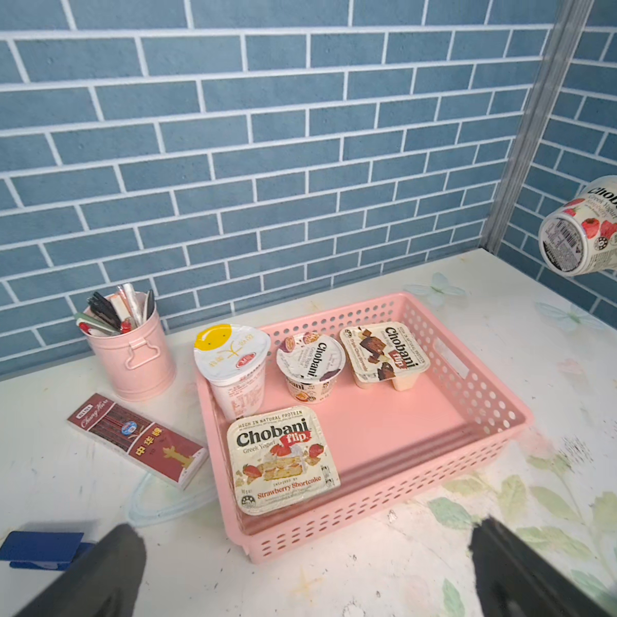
Operator: How much lateral travel brings the tool tip in line with the pink basket at (399, 428)? A rough figure will do.
Robot: 12 cm right
Operator: Ignoring left-right and up-down, how far ahead of the fingers along the approach axis is the pink basket at (399, 428)? A rough figure will do.
Robot: 29 cm
